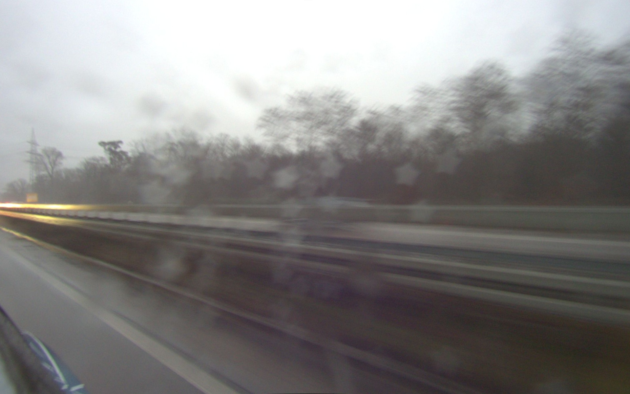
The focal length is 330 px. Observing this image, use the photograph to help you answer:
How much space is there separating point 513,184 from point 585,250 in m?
0.78

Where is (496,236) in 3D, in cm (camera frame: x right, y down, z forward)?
(181, 38, 318)

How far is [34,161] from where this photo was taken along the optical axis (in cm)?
423

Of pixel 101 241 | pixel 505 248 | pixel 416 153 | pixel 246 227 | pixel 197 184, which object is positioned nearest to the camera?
pixel 505 248

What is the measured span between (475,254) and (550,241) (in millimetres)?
880

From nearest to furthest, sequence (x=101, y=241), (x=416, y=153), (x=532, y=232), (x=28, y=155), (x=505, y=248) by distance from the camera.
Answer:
(x=532, y=232) < (x=505, y=248) < (x=28, y=155) < (x=101, y=241) < (x=416, y=153)

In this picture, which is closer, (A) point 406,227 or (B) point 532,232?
(B) point 532,232

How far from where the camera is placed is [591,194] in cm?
267

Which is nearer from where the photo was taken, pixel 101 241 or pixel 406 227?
pixel 406 227

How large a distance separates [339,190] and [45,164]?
3.80 m

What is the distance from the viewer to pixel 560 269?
2947 millimetres

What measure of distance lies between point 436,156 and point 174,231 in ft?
107

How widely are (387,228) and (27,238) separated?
15.6 m

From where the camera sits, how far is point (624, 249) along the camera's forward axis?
2.69 m

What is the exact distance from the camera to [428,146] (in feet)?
118

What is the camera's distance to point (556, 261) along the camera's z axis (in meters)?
3.19

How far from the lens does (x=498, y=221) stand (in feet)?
9.97

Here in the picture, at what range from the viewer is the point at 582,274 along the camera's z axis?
8.44 feet

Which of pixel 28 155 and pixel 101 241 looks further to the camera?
pixel 101 241

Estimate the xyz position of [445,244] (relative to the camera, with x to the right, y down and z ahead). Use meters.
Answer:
(1.60, 0.56, 3.88)

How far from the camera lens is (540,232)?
2.94 meters

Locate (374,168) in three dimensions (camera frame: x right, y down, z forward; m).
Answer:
(0.76, -0.31, 3.89)

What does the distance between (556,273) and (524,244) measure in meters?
0.52
